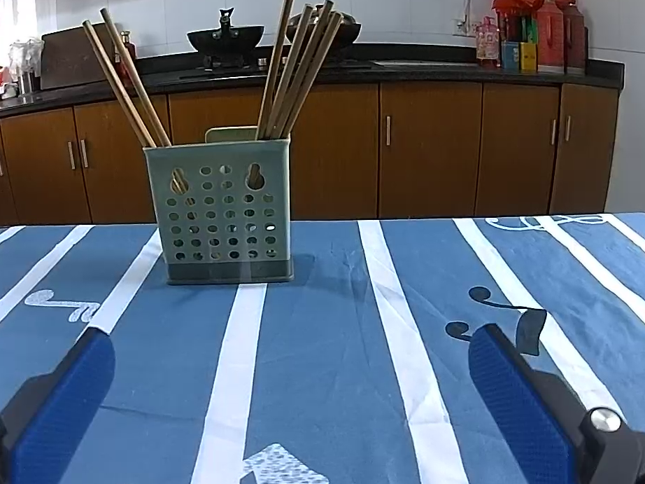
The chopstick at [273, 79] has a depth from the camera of 0.346 m.
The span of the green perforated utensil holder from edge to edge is 0.129 m.
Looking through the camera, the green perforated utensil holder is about 0.391 m away.
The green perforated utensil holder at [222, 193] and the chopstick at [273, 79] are 0.114 m apart.
